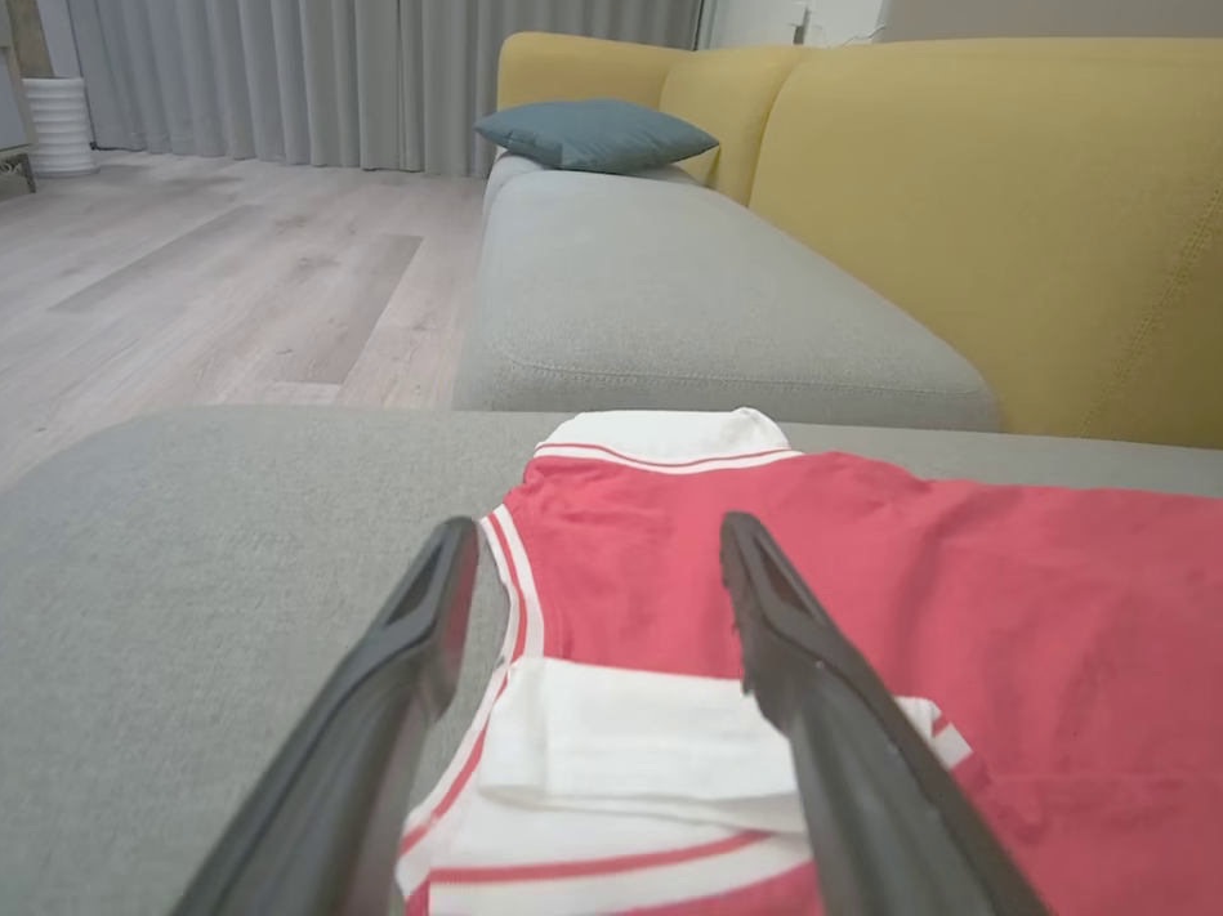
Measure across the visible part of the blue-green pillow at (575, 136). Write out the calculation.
Actual size: about 60.3 cm
Endpoints: (482, 136), (710, 136)
Size in pixels = 710 - 482 = 228 px
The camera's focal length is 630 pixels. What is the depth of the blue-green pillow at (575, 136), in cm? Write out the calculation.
Depth = focal length * actual size / size in pixels = 630 * 60.3 / 228 = 166.6 cm
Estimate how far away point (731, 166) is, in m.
1.606
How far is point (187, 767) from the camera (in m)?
0.190
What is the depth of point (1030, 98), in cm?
69.5
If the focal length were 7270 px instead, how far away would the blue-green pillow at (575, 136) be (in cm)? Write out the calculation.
Depth = focal length * actual size / size in pixels = 7270 * 60.3 / 228 = 1922.7 cm
